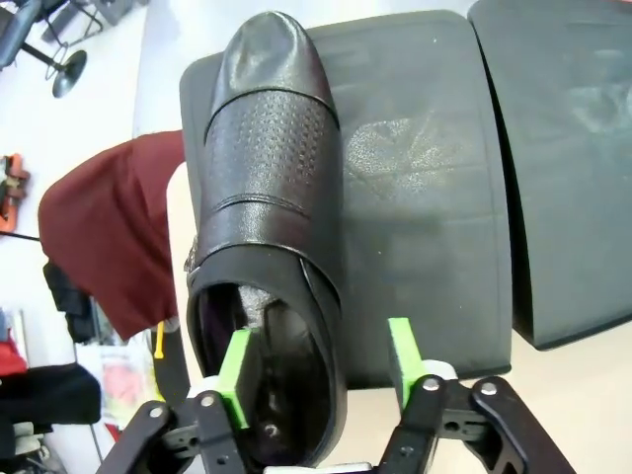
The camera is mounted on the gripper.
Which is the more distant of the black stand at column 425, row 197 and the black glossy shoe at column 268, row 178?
the black stand
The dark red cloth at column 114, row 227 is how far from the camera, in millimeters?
621 mm
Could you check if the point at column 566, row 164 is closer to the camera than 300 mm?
yes
